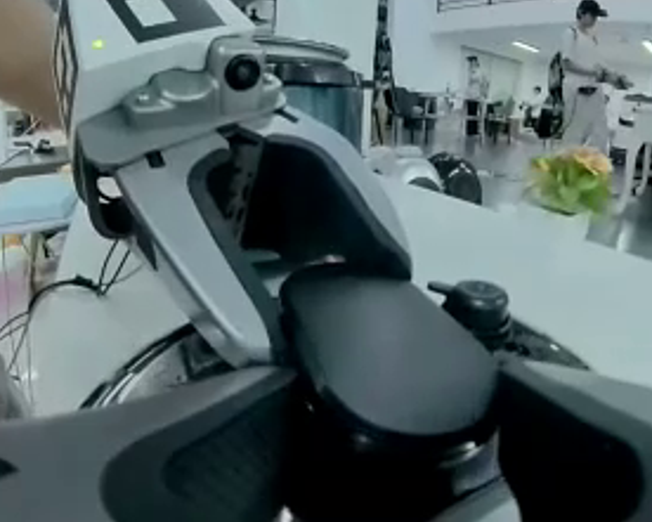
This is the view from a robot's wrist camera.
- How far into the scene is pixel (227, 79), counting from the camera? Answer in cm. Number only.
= 15.1
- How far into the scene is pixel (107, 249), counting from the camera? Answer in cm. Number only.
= 43.3
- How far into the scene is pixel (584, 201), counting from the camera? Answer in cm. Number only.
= 30.0
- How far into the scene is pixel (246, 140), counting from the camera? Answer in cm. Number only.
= 17.1
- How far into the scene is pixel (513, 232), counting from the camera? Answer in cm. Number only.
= 47.8
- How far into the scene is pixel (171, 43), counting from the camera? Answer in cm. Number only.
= 13.3
